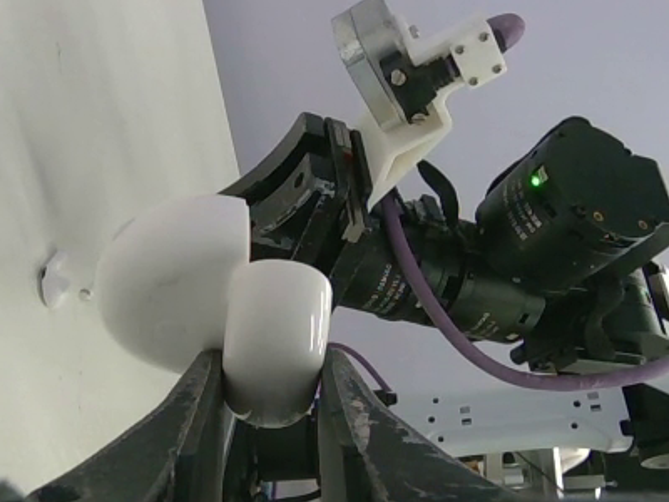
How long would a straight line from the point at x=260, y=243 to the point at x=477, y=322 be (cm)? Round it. Somewhere around 11 centimeters.
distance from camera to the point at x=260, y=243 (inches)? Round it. Its depth is about 11 inches.
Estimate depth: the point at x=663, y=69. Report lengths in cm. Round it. That's 75 centimeters.
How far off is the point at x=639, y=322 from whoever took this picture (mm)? That's 333 millimeters.
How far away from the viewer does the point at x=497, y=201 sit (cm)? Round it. Around 29 centimeters.
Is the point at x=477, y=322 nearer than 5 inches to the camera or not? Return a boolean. False
